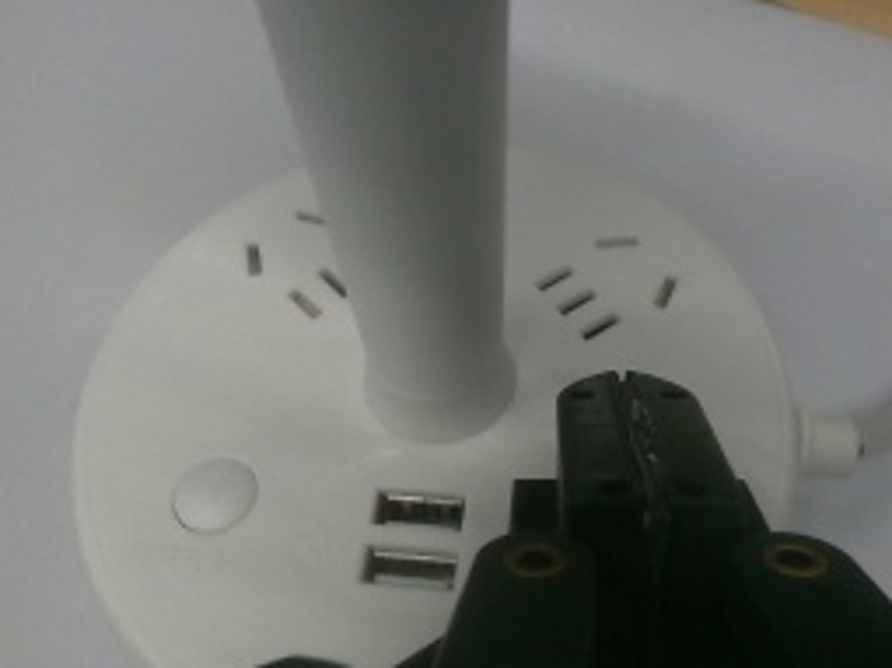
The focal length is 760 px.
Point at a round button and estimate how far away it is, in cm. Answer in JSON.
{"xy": [218, 494], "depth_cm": 11.2}
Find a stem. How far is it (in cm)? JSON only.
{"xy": [390, 176], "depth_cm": 7.6}
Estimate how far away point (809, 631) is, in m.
0.06
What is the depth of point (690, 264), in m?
0.14
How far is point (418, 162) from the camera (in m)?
0.07
